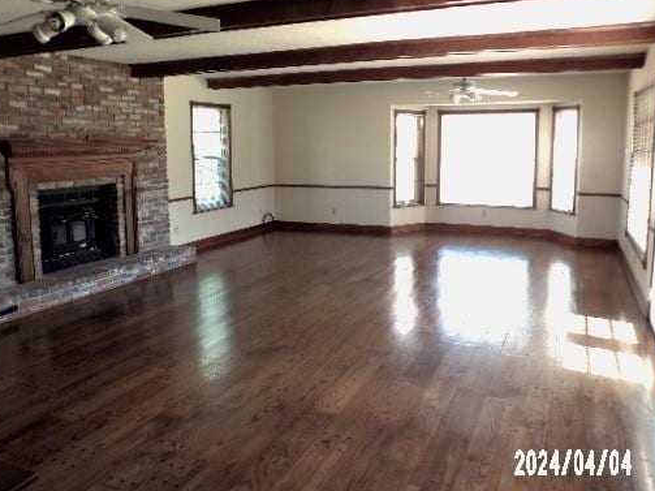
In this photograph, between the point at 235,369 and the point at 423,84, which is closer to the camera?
the point at 235,369

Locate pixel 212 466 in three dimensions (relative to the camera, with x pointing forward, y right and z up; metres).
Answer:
(2.88, -0.56, -1.07)

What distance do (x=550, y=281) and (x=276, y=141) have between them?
18.1 feet

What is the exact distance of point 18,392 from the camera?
3753 mm

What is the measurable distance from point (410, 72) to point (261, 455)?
562cm

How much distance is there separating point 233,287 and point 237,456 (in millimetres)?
3495

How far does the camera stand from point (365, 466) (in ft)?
9.38

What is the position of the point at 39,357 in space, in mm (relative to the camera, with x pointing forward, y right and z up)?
(4353, -2126, -825)

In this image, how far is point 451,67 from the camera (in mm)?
7059

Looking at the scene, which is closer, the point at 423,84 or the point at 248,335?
the point at 248,335

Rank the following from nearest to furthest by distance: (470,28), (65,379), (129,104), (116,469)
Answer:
(116,469), (65,379), (470,28), (129,104)

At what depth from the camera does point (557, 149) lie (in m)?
8.92

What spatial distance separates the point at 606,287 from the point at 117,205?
5.56m

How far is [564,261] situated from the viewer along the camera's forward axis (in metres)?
7.46

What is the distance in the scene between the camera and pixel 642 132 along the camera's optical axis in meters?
6.03

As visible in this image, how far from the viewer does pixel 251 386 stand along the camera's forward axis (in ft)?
12.4

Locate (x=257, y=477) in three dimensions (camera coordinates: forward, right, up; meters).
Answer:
(2.79, -0.33, -1.09)

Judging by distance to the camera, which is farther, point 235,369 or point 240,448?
point 235,369

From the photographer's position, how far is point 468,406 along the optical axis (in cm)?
346

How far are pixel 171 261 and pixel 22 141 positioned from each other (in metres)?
2.26

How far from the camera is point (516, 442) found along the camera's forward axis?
305 centimetres

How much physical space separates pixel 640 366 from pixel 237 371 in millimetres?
2779

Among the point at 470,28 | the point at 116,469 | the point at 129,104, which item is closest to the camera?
the point at 116,469
